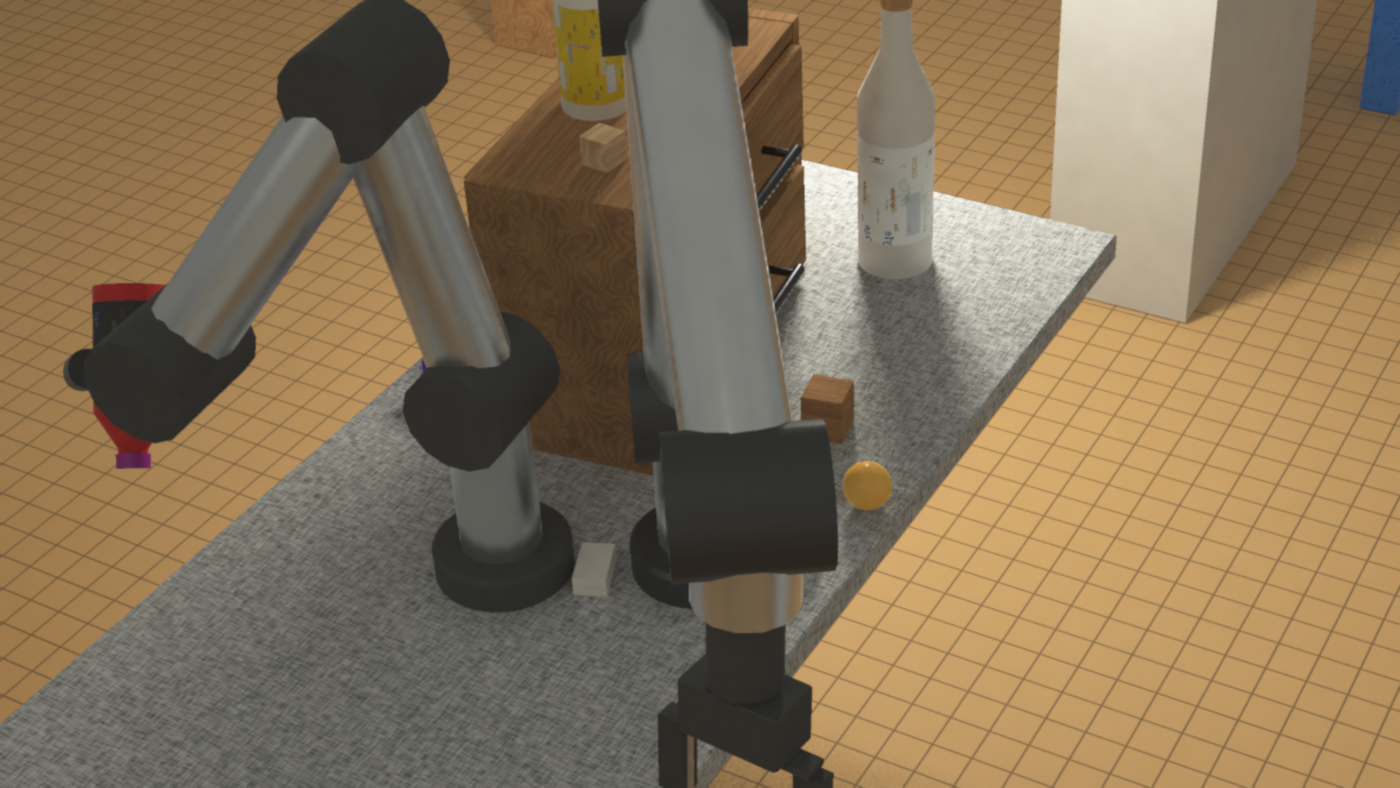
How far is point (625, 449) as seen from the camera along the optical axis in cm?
195.5

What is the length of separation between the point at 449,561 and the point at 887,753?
2.794 feet

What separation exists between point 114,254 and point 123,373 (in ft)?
6.319

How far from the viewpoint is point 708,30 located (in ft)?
4.524

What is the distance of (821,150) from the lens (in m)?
3.650

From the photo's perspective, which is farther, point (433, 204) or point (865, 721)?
point (865, 721)

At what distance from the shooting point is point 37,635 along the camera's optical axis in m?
2.744

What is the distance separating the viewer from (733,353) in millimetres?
1273

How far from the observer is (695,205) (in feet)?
4.319

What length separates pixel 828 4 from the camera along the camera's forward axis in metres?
4.098

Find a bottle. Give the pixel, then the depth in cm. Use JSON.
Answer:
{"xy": [895, 154], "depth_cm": 212.0}

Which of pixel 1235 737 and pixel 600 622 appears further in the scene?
pixel 1235 737

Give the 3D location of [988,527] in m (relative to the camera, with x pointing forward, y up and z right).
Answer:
(2.828, -0.173, 0.373)

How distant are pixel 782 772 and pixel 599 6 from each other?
4.277 feet

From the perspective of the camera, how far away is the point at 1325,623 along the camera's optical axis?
104.34 inches

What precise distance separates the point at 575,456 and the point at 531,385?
0.842 feet

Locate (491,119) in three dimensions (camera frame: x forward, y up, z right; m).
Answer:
(3.793, 0.476, -0.362)

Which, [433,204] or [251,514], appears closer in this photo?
[433,204]
